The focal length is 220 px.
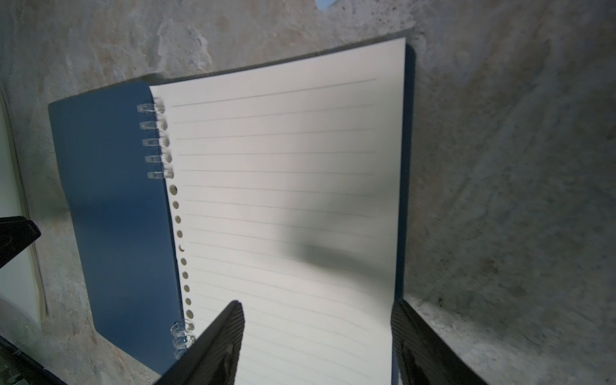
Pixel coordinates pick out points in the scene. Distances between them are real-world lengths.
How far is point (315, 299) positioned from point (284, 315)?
1.01 inches

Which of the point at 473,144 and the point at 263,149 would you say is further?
the point at 263,149

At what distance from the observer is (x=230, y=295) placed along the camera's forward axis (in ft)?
0.485

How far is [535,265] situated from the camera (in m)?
0.086

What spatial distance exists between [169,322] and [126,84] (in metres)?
0.174

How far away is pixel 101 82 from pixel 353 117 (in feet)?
0.630

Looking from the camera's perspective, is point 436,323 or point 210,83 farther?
point 210,83

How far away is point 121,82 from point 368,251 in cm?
19.9

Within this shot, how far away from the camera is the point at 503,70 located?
81mm

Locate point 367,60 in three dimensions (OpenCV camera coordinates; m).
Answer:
(0.025, -0.054, 0.096)

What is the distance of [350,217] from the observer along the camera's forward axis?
0.110 meters

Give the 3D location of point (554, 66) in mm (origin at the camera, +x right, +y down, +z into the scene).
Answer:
(86, -41, 76)

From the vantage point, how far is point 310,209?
0.117 metres

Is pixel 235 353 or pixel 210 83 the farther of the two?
pixel 210 83

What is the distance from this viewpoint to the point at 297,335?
13.3 centimetres

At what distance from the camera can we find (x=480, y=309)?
0.096 m

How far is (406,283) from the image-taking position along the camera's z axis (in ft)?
0.346

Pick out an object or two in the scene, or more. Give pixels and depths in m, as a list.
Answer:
- spiral (154, 140): 0.150 m
